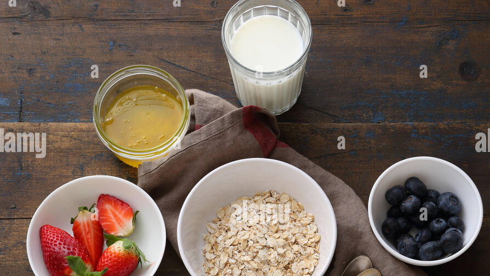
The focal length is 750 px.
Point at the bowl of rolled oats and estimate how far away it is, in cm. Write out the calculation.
Pixel: (257, 232)
Edges: (177, 232), (335, 231)
Apparent size = √((335 - 177)² + (232 - 231)²) = 158 px
Actual size ≈ 13.8 cm
Depth = focal length · actual size / apparent size = 750 · 13.8 / 158 = 65.5 cm
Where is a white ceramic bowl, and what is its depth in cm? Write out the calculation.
Pixel: (249, 186)
Edges: (178, 224), (330, 206)
Apparent size = √((330 - 178)² + (224 - 206)²) = 153 px
Actual size ≈ 13.5 cm
Depth = focal length · actual size / apparent size = 750 · 13.5 / 153 = 66.2 cm
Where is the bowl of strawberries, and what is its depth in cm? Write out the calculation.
Pixel: (96, 241)
Edges: (29, 265), (162, 217)
Apparent size = √((162 - 29)² + (265 - 217)²) = 141 px
Actual size ≈ 12.3 cm
Depth = focal length · actual size / apparent size = 750 · 12.3 / 141 = 65.4 cm
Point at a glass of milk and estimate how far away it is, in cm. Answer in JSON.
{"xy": [267, 49], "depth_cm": 65.3}
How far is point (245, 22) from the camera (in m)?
0.663
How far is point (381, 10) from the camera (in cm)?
70.7
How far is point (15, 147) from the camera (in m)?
0.695
